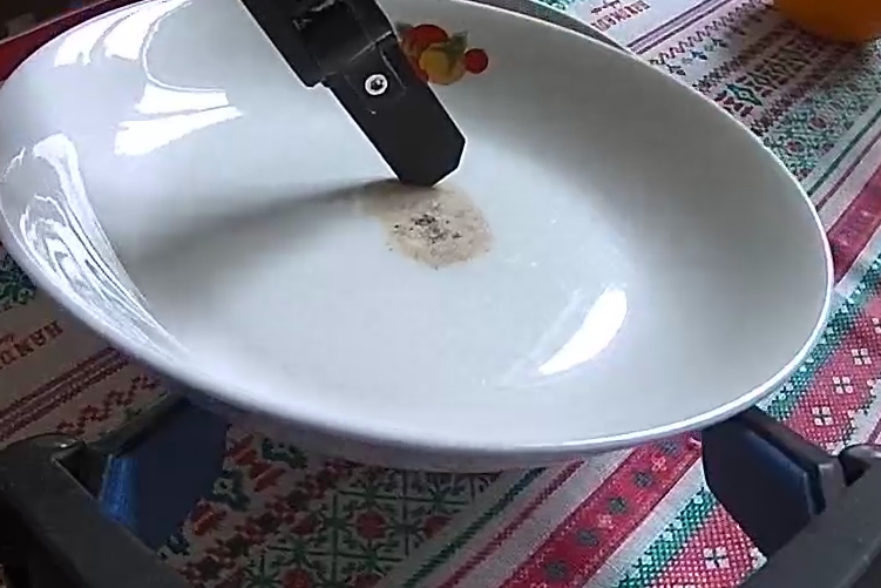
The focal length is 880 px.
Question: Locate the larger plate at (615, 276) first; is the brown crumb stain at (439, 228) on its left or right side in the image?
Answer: left

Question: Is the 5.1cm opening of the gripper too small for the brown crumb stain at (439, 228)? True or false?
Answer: False.

